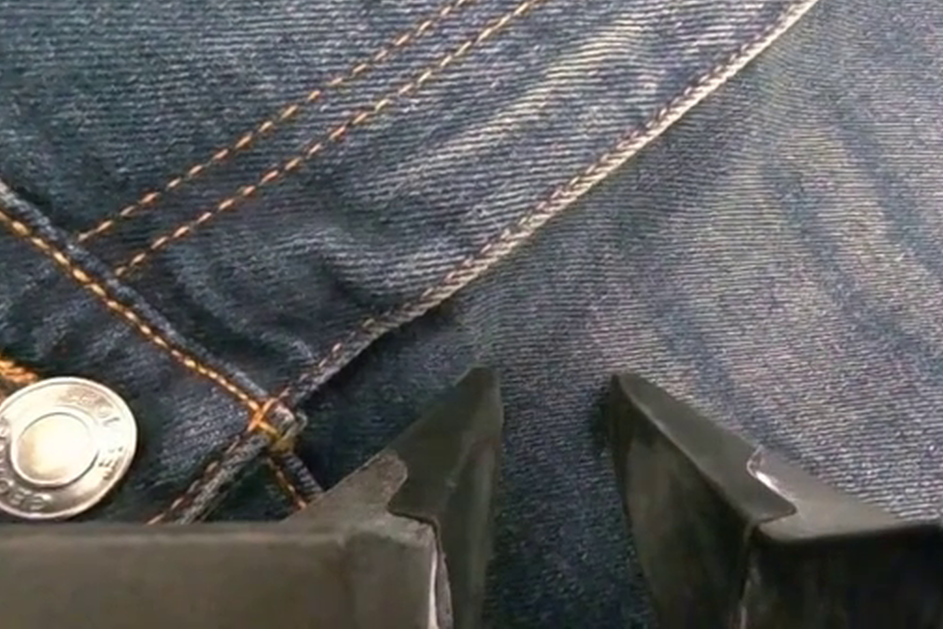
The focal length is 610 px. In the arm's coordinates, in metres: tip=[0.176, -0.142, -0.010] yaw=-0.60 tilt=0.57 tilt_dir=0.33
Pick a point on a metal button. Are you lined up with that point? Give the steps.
Metal button: pixel (58, 439)
Spot straight below the gripper: (548, 404)
Offset right in the image ≈ -0.075 m
Offset up in the image ≈ -0.003 m
Image right, in the arm's axes = (cos(yaw), sin(yaw)) = (cos(-0.60), sin(-0.60)) = (0.825, -0.565)
Image up, in the arm's axes = (-sin(yaw), cos(yaw)) = (0.565, 0.825)
Move = offset right * image right + offset up * image up = -0.075 * (0.825, -0.565) + (-0.003) * (0.565, 0.825) = (-0.064, 0.040) m
Target = tip + move = (0.176, -0.142) + (-0.064, 0.040) = (0.112, -0.102) m
Distance to move = sqrt((-0.064)^2 + 0.040^2) = 0.075 m
Lined up (within 0.02 m)? 0.075 >= 0.02, so no
